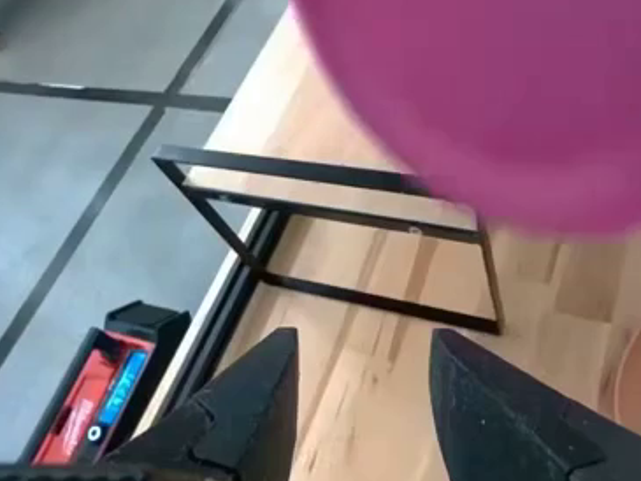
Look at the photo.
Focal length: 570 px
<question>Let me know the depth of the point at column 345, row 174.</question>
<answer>approximately 11.4in</answer>
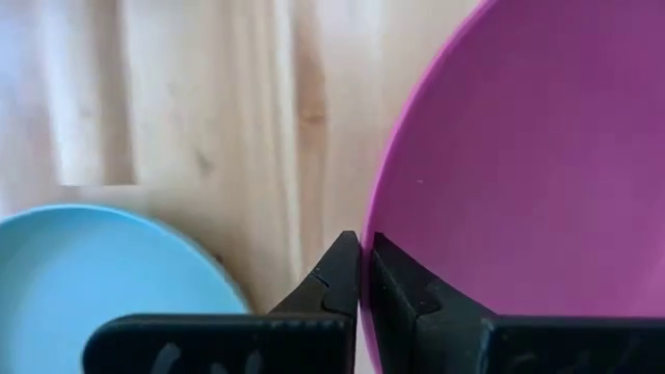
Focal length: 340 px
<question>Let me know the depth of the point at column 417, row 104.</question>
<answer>approximately 4.1in</answer>
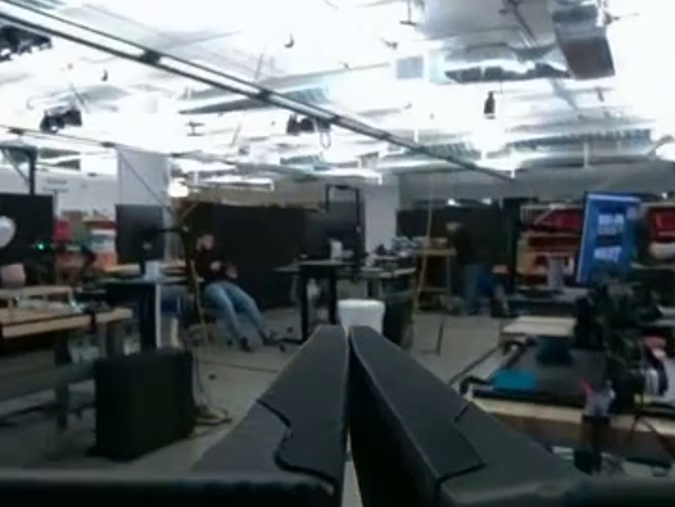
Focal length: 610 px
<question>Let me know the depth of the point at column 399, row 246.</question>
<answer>approximately 243.3in</answer>
